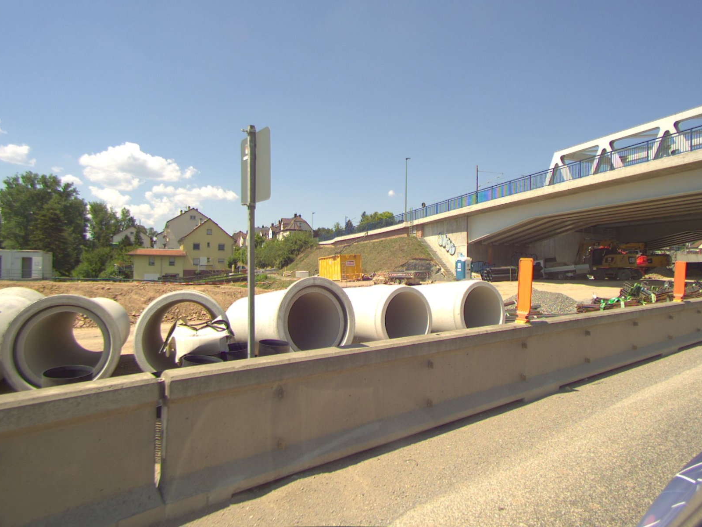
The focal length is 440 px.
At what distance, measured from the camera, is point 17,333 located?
5408 mm

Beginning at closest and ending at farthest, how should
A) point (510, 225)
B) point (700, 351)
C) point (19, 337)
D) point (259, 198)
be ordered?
1. point (259, 198)
2. point (19, 337)
3. point (700, 351)
4. point (510, 225)

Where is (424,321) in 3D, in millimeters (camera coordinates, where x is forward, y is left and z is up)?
(7382, -1241, -931)

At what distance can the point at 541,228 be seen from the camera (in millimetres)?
44725

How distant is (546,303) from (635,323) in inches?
430

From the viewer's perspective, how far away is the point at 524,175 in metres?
36.9

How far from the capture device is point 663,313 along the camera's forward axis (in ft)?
23.8

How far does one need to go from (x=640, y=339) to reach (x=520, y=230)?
134 ft

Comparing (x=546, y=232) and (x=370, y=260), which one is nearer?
(x=546, y=232)

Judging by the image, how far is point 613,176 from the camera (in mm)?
29058

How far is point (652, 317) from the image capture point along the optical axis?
272 inches

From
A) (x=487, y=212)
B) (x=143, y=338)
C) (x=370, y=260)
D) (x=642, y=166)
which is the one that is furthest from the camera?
(x=370, y=260)

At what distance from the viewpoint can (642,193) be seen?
2872cm

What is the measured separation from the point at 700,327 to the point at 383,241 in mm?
47390

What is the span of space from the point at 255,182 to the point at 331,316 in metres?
4.14

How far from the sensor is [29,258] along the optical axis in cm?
4321

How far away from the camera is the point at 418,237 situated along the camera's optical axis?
51.5 meters

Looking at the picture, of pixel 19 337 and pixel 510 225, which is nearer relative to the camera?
pixel 19 337

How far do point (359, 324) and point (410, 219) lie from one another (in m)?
49.1

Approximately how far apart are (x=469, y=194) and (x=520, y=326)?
33808mm

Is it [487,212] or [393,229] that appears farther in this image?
[393,229]

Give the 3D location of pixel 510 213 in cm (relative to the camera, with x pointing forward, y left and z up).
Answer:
(4052, -1474, 441)

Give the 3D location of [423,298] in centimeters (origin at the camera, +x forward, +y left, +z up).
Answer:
(725, -120, -56)
